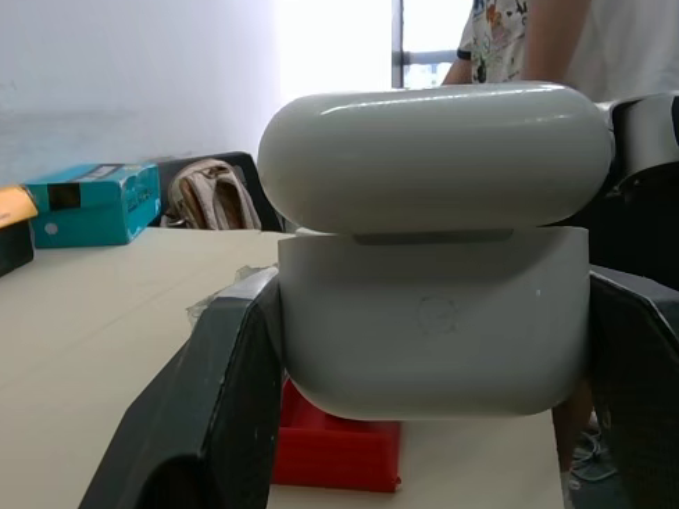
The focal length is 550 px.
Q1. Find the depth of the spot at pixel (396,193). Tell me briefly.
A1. I'd say 0.075m.

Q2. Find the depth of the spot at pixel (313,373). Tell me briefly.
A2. I'd say 0.089m.

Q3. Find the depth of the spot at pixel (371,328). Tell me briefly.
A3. I'd say 0.087m.

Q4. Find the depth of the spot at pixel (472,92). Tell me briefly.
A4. I'd say 0.074m.

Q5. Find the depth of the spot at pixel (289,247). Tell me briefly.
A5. I'd say 0.090m.

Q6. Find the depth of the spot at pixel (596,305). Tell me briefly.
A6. I'd say 0.085m.

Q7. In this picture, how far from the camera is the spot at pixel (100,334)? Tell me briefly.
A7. The spot at pixel (100,334) sits about 0.530m away.

